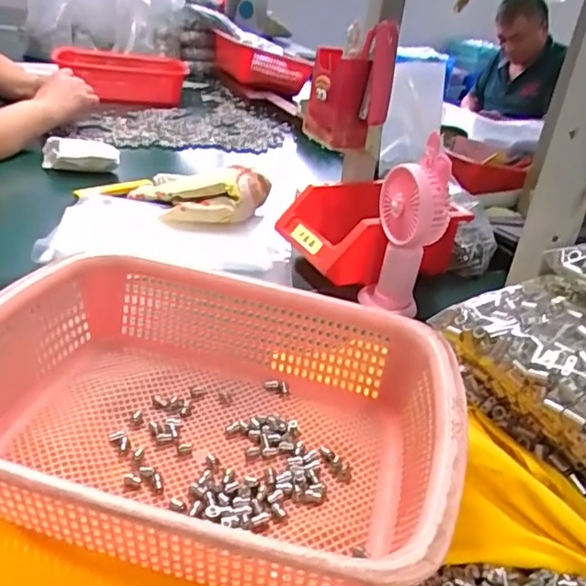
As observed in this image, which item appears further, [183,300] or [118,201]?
[118,201]

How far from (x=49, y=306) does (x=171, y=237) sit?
301mm

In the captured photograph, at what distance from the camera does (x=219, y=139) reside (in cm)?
110.2

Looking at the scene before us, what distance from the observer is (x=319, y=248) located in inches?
25.13

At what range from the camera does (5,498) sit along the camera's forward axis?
11.96 inches

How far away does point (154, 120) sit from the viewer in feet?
3.726

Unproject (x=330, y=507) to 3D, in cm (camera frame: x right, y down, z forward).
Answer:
(2.3, 13.0, 36.4)

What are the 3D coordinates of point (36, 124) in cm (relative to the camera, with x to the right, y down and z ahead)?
(-40.2, -26.4, 93.8)

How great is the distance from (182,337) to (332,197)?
30.4 centimetres

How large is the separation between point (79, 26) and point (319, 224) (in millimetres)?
1223

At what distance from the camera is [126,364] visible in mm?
453

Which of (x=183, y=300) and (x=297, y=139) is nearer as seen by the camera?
(x=183, y=300)

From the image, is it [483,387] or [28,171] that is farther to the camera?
[28,171]

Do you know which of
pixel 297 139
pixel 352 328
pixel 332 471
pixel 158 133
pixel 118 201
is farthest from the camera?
pixel 297 139

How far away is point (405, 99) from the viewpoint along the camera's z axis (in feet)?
2.812

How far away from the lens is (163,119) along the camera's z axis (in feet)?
3.777

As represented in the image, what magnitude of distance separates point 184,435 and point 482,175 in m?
0.667

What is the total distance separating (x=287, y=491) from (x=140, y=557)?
98mm

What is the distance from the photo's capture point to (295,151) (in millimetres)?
1251

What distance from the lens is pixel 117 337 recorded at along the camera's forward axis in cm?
47.2

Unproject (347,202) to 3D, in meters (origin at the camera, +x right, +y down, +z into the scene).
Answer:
(0.065, -0.107, 0.708)

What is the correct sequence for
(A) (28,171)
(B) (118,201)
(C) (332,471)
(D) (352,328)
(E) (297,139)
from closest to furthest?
(C) (332,471), (D) (352,328), (B) (118,201), (A) (28,171), (E) (297,139)

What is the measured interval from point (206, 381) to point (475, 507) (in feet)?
0.673
